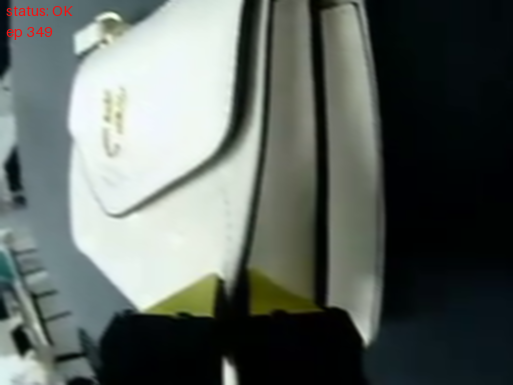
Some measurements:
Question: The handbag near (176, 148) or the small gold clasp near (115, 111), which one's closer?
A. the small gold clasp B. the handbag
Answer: B

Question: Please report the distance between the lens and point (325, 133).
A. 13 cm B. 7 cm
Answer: A

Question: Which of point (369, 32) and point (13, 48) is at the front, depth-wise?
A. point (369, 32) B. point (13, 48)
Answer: A

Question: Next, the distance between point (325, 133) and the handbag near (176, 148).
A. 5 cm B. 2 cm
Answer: A

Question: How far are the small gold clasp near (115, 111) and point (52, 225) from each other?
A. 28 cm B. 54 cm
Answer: B

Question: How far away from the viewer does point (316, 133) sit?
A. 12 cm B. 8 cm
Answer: A

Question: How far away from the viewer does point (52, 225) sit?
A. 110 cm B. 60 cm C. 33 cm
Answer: B

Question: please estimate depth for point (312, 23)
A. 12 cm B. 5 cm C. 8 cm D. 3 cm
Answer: A

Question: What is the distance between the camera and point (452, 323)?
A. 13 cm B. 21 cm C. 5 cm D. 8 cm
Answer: A

